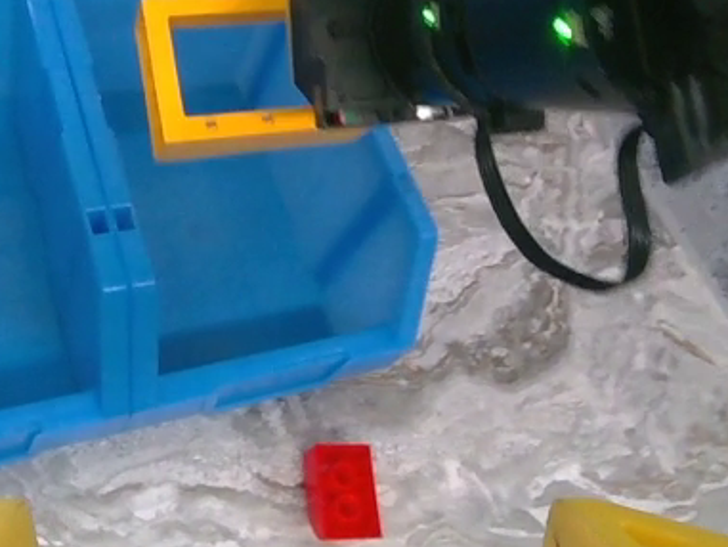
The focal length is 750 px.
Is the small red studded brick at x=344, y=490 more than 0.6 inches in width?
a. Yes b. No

a.

